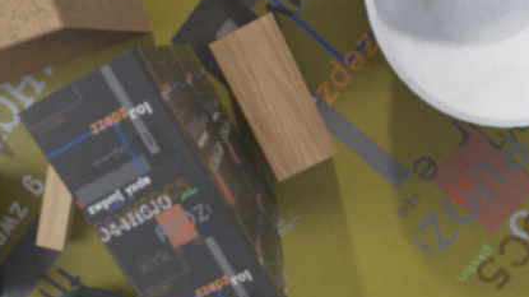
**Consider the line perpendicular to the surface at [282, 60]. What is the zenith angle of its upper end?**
0°

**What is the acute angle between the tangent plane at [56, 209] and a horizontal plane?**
0°

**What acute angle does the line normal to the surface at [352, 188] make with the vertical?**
0°

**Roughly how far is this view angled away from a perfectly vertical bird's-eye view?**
11°

